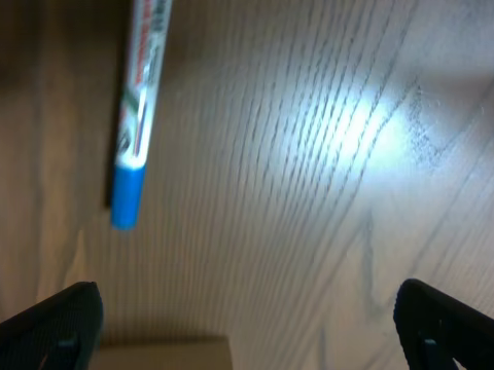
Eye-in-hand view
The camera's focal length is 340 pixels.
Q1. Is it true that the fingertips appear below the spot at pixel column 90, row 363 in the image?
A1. no

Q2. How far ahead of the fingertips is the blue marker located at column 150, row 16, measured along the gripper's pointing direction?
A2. approx. 8.7 centimeters

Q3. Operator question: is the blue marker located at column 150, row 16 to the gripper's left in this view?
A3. yes

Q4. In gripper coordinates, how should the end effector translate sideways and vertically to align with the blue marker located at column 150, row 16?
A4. left: 4.1 centimeters; up: 7.7 centimeters

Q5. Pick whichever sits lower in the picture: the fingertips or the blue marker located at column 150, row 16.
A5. the fingertips

